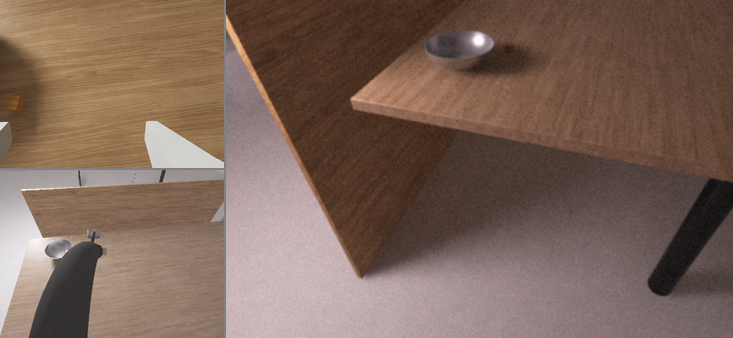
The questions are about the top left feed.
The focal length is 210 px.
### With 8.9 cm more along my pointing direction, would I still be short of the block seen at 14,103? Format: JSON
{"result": true}

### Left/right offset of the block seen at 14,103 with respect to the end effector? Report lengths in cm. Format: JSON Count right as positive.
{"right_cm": -9.8}

